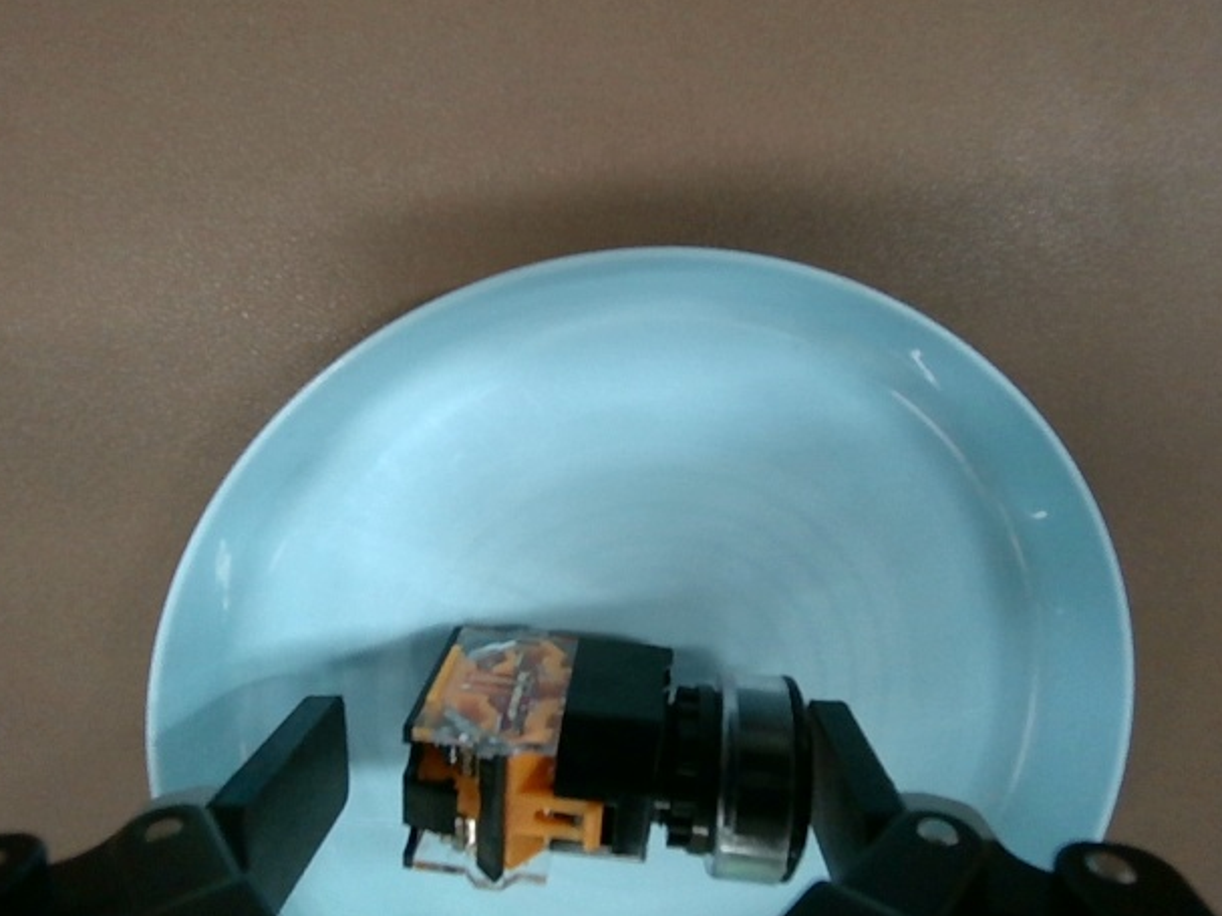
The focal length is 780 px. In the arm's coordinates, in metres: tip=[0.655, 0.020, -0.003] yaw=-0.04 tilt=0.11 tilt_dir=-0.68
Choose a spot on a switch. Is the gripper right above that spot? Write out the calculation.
Switch: at (578, 751)
Going straight down, the gripper lands at: (575, 742)
Gap right in the picture ≈ 0.000 m
Gap up in the picture ≈ 0.018 m
Picture right, in the arm's axes = (cos(yaw), sin(yaw)) = (cos(-0.04), sin(-0.04)) = (0.999, -0.040)
Picture up, in the arm's axes = (-sin(yaw), cos(yaw)) = (0.040, 0.999)
Move = gap right * picture right + gap up * picture up = 0.000 * (0.999, -0.040) + 0.018 * (0.040, 0.999) = (0.001, 0.018) m
Goal = tip + move = (0.655, 0.020) + (0.001, 0.018) = (0.656, 0.038) m
Distance to move = sqrt(0.001^2 + 0.018^2) = 0.018 m
Lined up (within 0.02 m)? 0.018 < 0.02, so yes
